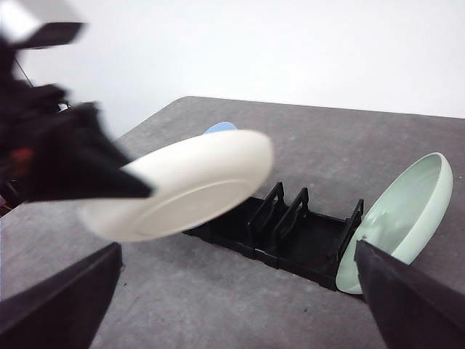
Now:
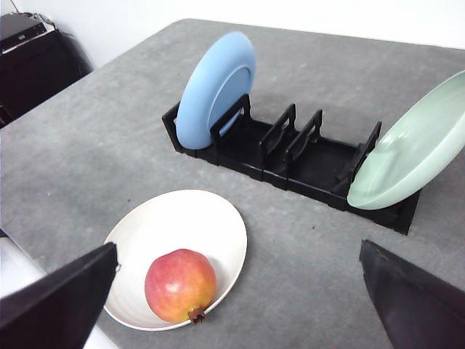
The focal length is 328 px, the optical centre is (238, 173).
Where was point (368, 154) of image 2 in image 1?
[355, 229]
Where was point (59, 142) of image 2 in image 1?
[63, 223]
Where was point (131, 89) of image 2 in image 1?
hidden
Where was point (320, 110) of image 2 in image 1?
[305, 188]
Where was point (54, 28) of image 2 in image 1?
[67, 106]
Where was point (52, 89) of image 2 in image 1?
hidden
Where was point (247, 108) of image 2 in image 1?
hidden
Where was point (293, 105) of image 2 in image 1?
[280, 183]
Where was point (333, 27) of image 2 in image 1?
[320, 100]
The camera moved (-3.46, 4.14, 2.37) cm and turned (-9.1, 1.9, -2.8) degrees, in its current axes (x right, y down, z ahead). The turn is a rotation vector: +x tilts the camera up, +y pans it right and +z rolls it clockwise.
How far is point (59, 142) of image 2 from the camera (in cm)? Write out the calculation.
Match in image 1: (63, 223)
Lens distortion: small
With the camera's turn undone = (63, 223) rotated by (9.1, -1.9, 2.8) degrees = (50, 162)
Shift in y = 162 - 142 = 20 px
Pixels from centre = 162 - 173 = -11 px
Depth = (focal length * move down - pixels from centre * move ahead) / shift = (328 * 4.14 - (-11) * 2.37) / 20 = (1357.92 - (-26.07)) / 20 = 1383.99 / 20 = 69.2 cm
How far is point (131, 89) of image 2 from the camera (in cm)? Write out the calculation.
Match in image 1: hidden, so can't triangulate
Depth: about 81.5 cm
